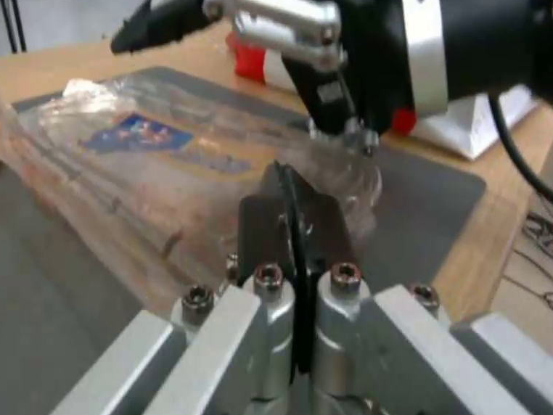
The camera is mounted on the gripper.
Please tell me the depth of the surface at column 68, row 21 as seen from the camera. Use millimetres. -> I'd estimate 2380 mm.
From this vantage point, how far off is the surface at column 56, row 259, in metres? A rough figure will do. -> Maybe 0.17 m.
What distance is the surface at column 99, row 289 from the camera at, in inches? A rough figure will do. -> About 6 in from the camera.
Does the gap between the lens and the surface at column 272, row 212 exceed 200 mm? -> No
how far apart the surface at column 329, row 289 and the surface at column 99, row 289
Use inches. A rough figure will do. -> 4 in or so.
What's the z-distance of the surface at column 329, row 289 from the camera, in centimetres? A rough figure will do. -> 10 cm.
